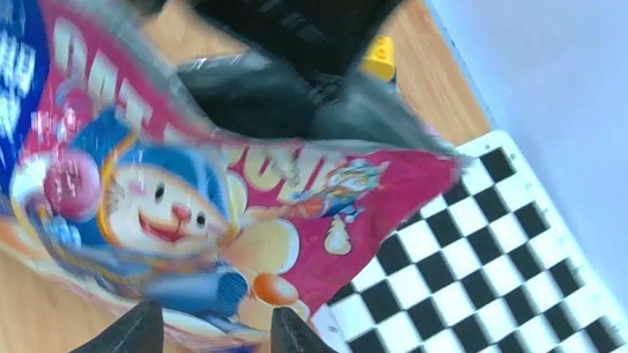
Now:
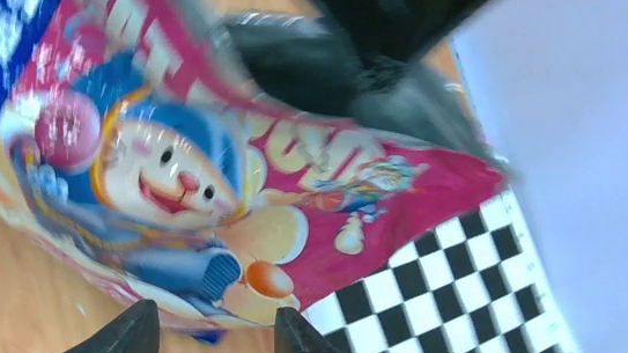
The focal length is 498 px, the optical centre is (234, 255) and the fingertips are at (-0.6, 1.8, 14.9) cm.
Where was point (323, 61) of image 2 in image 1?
[278, 86]
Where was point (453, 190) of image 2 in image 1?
[417, 181]
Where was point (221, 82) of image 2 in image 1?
[185, 123]
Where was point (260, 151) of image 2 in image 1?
[239, 174]
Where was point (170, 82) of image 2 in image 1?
[148, 129]
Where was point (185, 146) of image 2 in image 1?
[174, 181]
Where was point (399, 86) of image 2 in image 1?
[349, 95]
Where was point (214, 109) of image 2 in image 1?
[190, 145]
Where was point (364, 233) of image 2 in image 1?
[349, 232]
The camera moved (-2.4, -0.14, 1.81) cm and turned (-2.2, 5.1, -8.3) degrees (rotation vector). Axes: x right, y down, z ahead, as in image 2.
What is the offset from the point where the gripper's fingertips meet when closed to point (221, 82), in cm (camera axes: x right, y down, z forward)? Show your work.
Same point in image 1: (185, 123)
Lens distortion: small
Corrected for the turn = (185, 123) rotated by (2.2, -5.1, 8.3) degrees = (161, 92)
Parallax in x = 161 - 221 = -60 px
Pixels from centre = 161 - 234 = -73 px
Depth = (focal length × move right - pixels from centre × move ahead) / parallax = (498 × (-2.4) - (-73) × 1.81) / (-60) = (-1195.2 - (-132.13)) / (-60) = -1063.07 / (-60) = 17.7 cm
Right of the camera = (x - centre x) × depth / focal length = (221 - 234) × 17.7 / 498 = -0.5 cm
Down from the camera = (y - centre y) × depth / focal length = (82 - 255) × 17.7 / 498 = -6.1 cm
From the fingertips = (right, down, depth) - fingertips = (-0.5, -6.1, 17.7) - (-0.6, 1.8, 14.9) = (0.1, -7.9, 2.8) cm
Between the fingers? no
